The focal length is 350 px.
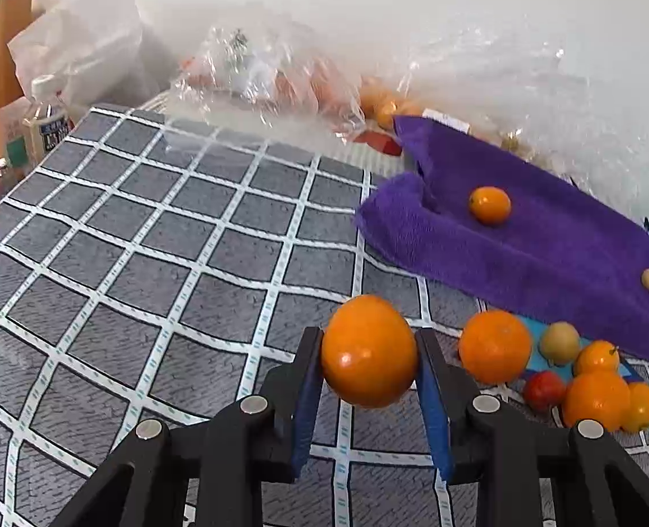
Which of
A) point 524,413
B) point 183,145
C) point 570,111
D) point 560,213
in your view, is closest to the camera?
point 524,413

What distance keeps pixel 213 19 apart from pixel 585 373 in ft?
1.940

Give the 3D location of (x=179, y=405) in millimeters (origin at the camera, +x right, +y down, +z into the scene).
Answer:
(-59, 57, 126)

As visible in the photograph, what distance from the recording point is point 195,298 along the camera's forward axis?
16.4cm

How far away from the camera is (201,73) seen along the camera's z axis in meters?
0.269

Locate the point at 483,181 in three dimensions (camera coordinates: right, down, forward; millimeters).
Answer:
(163, -85, 331)

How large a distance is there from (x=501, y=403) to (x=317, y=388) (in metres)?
0.052

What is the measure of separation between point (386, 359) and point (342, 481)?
5.9cm

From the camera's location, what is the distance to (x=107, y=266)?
6.36 inches

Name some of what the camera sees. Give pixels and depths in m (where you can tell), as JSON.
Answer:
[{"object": "red fruit", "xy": [544, 391], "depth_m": 0.148}, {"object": "grey checked cloth", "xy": [156, 286], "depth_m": 0.163}, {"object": "smooth orange", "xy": [368, 366], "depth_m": 0.099}, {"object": "bottle", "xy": [47, 119]}, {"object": "purple towel", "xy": [535, 246]}]

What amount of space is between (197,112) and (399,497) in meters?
0.297

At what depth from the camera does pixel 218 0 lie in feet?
1.304

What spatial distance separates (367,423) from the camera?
0.447 ft

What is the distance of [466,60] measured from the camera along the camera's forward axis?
366mm

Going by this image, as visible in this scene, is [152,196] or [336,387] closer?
[336,387]

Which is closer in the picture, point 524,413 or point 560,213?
point 524,413

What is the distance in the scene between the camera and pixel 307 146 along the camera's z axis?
28.1 cm

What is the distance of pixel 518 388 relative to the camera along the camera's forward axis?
0.534 ft
